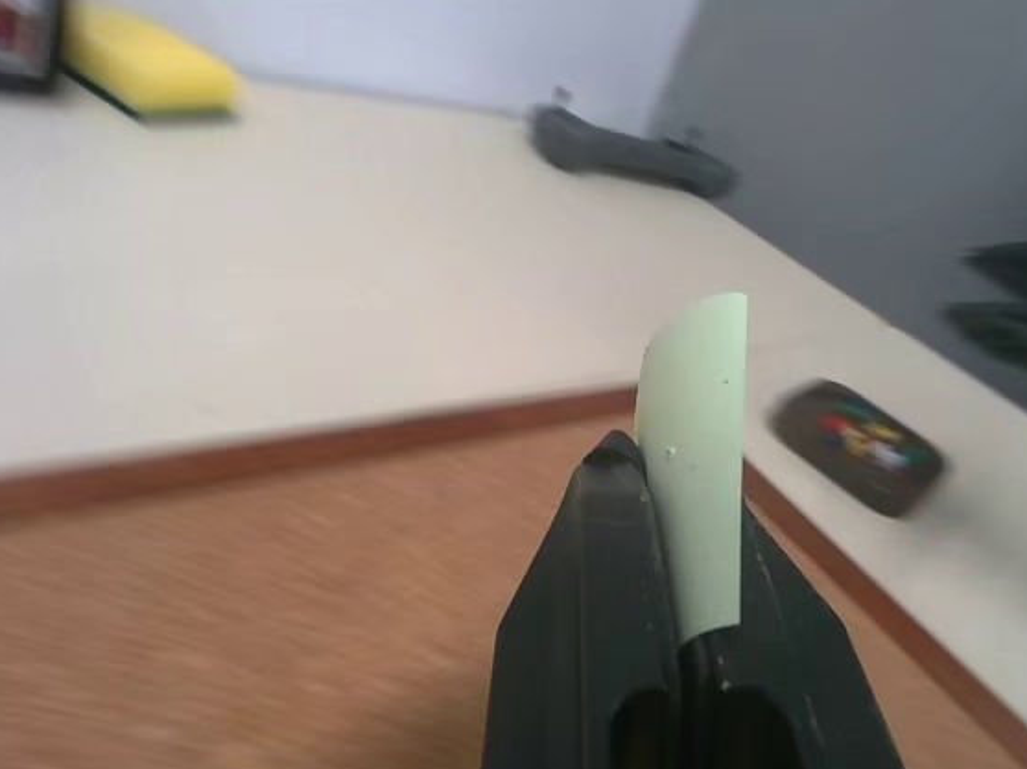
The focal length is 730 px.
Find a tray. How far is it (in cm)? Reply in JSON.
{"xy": [856, 445], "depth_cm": 40.6}
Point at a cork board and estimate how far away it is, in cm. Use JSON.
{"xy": [270, 600], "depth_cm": 19.8}
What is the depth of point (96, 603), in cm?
18.0
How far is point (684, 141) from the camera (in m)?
0.879
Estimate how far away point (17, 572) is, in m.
0.179
